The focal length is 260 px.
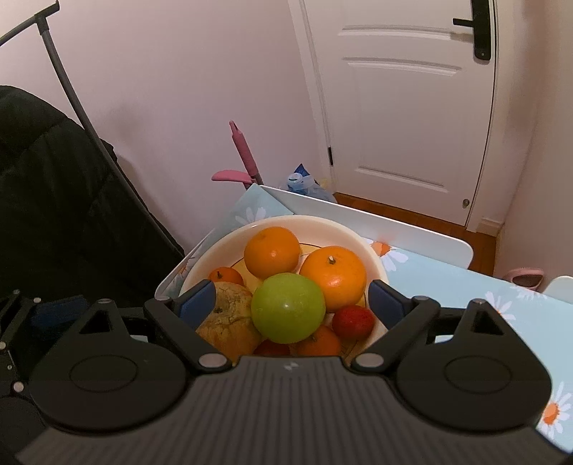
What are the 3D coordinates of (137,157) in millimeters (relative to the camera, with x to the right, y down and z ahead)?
(-416, -171, 634)

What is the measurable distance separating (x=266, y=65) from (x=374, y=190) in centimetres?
85.3

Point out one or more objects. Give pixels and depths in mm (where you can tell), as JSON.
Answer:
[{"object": "black chair", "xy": [43, 200]}, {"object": "green apple", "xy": [288, 311], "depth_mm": 179}, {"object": "cream bowl", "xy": [372, 260], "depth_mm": 240}, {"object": "large brownish apple", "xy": [231, 322], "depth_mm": 190}, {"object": "blue bag", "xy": [304, 182], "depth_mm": 931}]

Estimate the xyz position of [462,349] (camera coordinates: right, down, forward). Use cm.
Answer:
(4.5, 3.4, 5.3)

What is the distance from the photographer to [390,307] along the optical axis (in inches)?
4.23

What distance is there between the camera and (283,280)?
194 mm

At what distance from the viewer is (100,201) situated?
1.429ft

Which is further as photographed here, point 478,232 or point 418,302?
point 478,232

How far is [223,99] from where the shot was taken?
82.3cm

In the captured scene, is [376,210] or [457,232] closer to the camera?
[457,232]

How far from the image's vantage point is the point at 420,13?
0.659 meters

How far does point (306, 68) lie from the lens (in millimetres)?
1098

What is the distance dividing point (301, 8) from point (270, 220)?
1.073 metres

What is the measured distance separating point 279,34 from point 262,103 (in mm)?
328

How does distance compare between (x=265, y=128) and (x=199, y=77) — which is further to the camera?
(x=265, y=128)

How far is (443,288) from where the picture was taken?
233mm

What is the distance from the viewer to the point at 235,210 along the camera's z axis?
323 mm

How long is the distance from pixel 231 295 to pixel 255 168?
0.348 m
